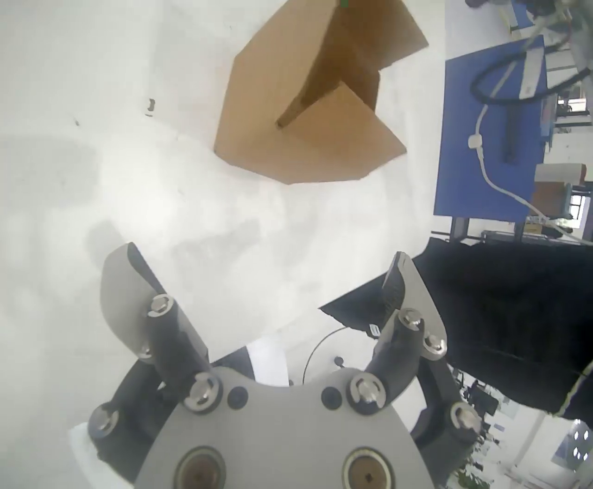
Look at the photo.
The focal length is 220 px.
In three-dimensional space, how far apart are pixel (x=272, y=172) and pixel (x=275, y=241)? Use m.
0.070 meters
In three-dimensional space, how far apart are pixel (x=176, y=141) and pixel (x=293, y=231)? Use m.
0.132 meters
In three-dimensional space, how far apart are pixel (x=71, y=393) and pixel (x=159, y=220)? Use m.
0.132 meters
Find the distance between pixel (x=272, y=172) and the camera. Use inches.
7.1 inches
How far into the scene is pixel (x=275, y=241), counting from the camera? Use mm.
224 millimeters
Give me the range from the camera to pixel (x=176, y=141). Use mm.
153 millimeters
